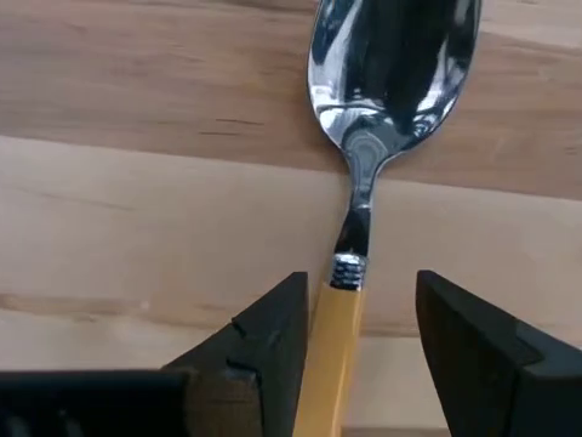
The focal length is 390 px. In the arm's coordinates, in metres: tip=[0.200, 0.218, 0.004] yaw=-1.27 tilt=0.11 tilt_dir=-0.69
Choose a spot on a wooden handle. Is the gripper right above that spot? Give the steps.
Wooden handle: pixel (331, 347)
Going straight down, the gripper lands at: (361, 269)
Gap right in the picture ≈ -0.009 m
Gap up in the picture ≈ -0.025 m
Picture right, in the arm's axes = (cos(yaw), sin(yaw)) = (cos(-1.27), sin(-1.27)) = (0.296, -0.955)
Picture up, in the arm's axes = (-sin(yaw), cos(yaw)) = (0.955, 0.296)
Move = gap right * picture right + gap up * picture up = -0.009 * (0.296, -0.955) + (-0.025) * (0.955, 0.296) = (-0.027, 0.001) m
Goal = tip + move = (0.200, 0.218) + (-0.027, 0.001) = (0.173, 0.219) m
Distance to move = sqrt((-0.027)^2 + 0.001^2) = 0.027 m
Lined up (within 0.02 m)? 0.027 >= 0.02, so no
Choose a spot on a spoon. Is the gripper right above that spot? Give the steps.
Spoon: pixel (391, 50)
Going straight down, the gripper lands at: (361, 269)
Gap right in the picture ≈ 0.008 m
Gap up in the picture ≈ 0.062 m
Picture right, in the arm's axes = (cos(yaw), sin(yaw)) = (cos(-1.27), sin(-1.27)) = (0.296, -0.955)
Picture up, in the arm's axes = (-sin(yaw), cos(yaw)) = (0.955, 0.296)
Move = gap right * picture right + gap up * picture up = 0.008 * (0.296, -0.955) + 0.062 * (0.955, 0.296) = (0.062, 0.011) m
Goal = tip + move = (0.200, 0.218) + (0.062, 0.011) = (0.262, 0.229) m
Distance to move = sqrt(0.062^2 + 0.011^2) = 0.063 m
Lined up (within 0.02 m)? 0.063 >= 0.02, so no
